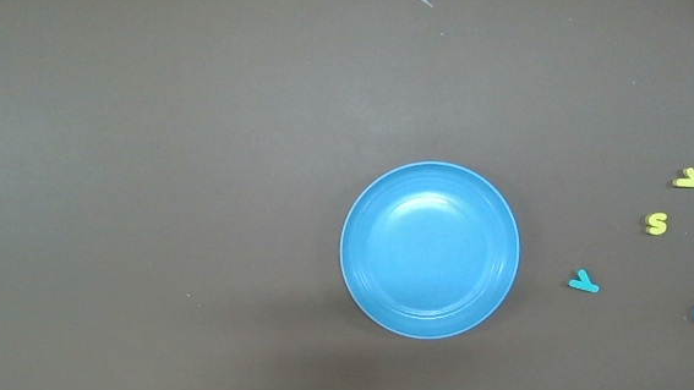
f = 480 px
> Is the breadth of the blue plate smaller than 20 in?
yes
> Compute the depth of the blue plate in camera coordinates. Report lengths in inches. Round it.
I'd say 21 in.
